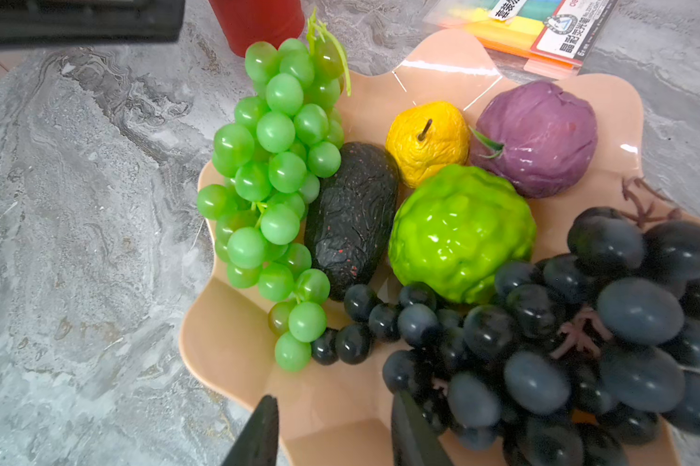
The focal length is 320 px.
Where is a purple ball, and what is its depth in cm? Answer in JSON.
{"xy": [543, 126], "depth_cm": 15.3}
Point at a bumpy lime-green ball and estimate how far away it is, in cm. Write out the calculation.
Pixel: (464, 225)
Opposite edges: (441, 295), (486, 171)
Apparent span = sqrt((486 - 441)^2 + (295 - 171)^2) = 132 px
Physical span ≈ 6.0 cm
Depth = focal length * physical span / apparent span = 320 * 6.0 / 132 = 14.5 cm
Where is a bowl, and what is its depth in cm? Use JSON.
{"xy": [335, 399], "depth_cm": 16.0}
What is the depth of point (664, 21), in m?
0.266
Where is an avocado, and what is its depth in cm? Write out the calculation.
Pixel: (354, 207)
Opposite edges: (333, 299), (366, 143)
Apparent span = sqrt((366 - 333)^2 + (299 - 143)^2) = 159 px
Physical span ≈ 8.8 cm
Depth = focal length * physical span / apparent span = 320 * 8.8 / 159 = 17.7 cm
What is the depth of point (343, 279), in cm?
16.8
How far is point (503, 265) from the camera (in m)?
0.138
